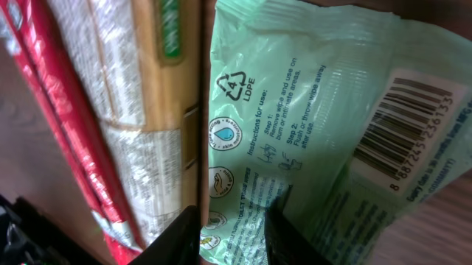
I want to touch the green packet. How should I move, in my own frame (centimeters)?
3.4 centimetres to the right, then 4.0 centimetres up, then 0.1 centimetres back
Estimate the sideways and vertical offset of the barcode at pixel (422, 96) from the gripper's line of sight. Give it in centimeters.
5.2 centimetres to the right, then 5.3 centimetres up
